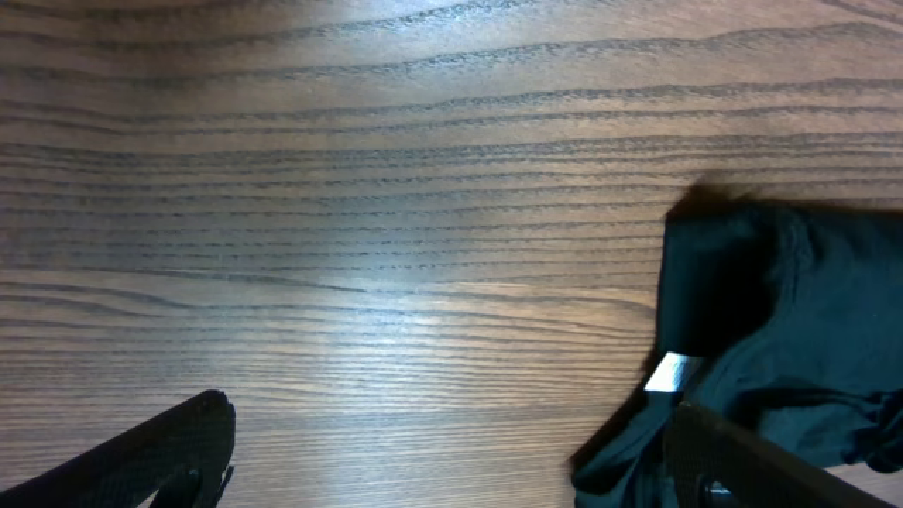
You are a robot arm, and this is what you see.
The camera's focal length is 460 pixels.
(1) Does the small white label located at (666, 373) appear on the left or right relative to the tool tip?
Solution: Right
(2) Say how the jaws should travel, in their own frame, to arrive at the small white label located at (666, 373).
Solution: Right by 0.111 meters, then down by 0.086 meters, then forward by 0.115 meters
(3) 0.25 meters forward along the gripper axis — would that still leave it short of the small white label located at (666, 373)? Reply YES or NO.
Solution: NO
